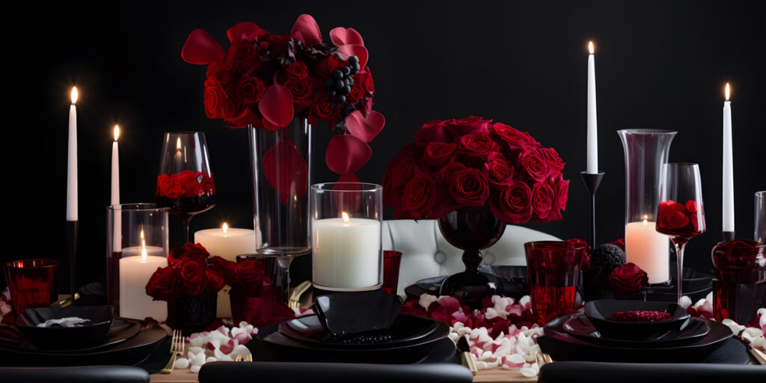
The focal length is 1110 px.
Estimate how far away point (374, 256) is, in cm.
174.8
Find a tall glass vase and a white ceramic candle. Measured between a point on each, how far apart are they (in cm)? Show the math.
Tall glass vase: pixel (281, 190), depth ≈ 182.0 cm
White ceramic candle: pixel (728, 165), depth ≈ 179.6 cm
Difference in the image plane ≈ 72.7 cm
Depth difference = 182.0 - 179.6 = 2.4 cm
Total distance = √(difference in the image plane² + depth difference²) = √(72.7² + 2.4²) = 72.7 cm
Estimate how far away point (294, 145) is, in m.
1.817
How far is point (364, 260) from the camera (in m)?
1.739
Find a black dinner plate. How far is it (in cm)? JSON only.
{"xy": [628, 354], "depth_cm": 152.7}
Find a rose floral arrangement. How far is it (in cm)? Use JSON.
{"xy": [292, 85], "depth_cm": 178.2}
